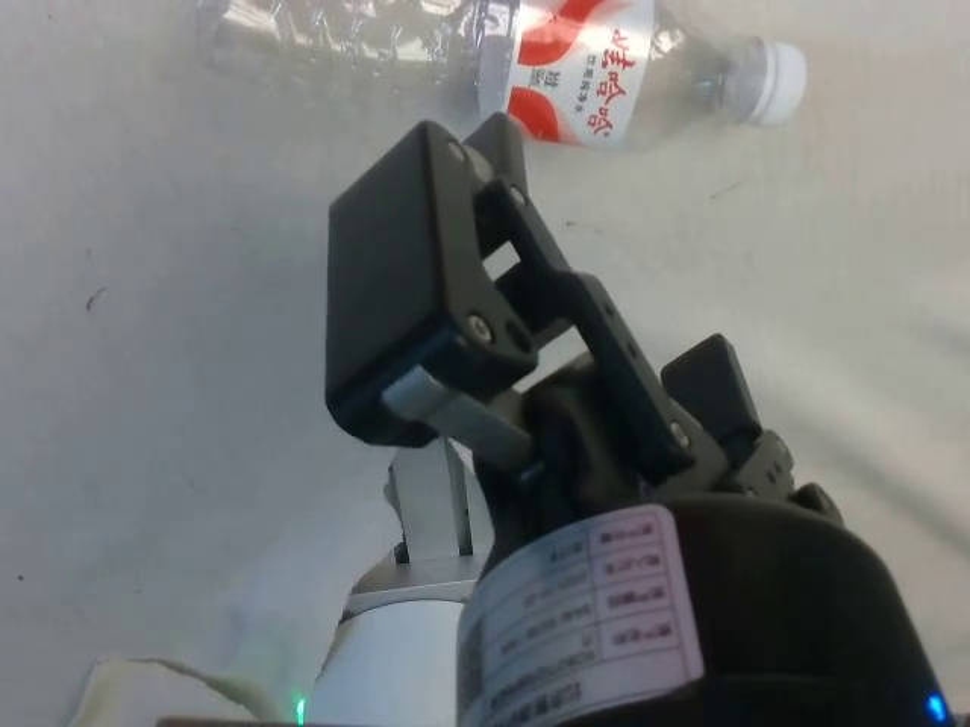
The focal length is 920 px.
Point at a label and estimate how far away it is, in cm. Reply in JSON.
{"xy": [581, 53], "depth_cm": 32.3}
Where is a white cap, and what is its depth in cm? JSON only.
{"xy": [769, 79], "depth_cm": 35.4}
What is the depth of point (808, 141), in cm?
42.1
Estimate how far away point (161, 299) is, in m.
0.440
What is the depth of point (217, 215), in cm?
41.6
